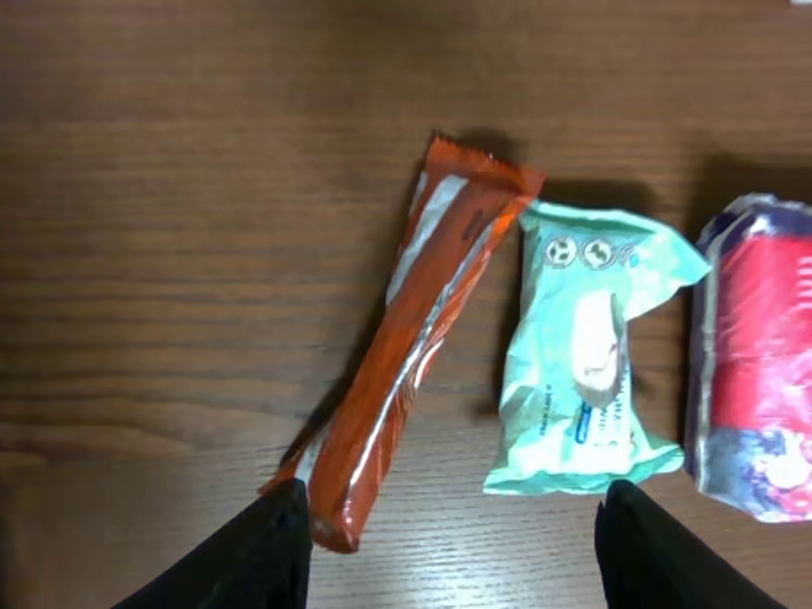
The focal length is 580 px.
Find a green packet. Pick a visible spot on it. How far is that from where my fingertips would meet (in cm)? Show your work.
Where the fingertips would meet: pixel (448, 511), depth ≈ 9.5 cm
Green packet: pixel (612, 262), depth ≈ 22.8 cm
Ahead = object depth - fingertip depth = 22.8 - 9.5 = 13.3 cm
Right of the fingertips ≈ 6.4 cm
Down from the fingertips ≈ -5.1 cm
Straight-line distance = √(ahead² + right² + down²) = √(13.3² + 6.4² + (-5.1)²) = 15.6 cm
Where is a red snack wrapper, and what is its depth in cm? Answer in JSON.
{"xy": [474, 192], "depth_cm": 23.1}
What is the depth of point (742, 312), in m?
0.221
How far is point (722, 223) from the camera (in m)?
0.244
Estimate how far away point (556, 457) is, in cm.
23.3
